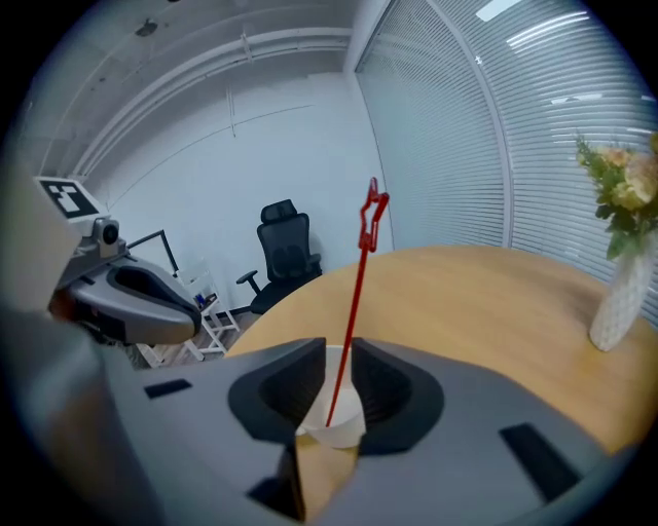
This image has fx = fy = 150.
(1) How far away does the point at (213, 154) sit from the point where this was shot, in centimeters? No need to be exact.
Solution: ~125 centimeters
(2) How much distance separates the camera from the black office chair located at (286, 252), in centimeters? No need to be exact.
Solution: ~141 centimeters
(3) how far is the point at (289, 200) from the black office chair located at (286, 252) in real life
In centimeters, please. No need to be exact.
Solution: ~49 centimeters
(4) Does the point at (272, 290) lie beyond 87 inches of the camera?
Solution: no
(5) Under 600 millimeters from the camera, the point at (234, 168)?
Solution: no
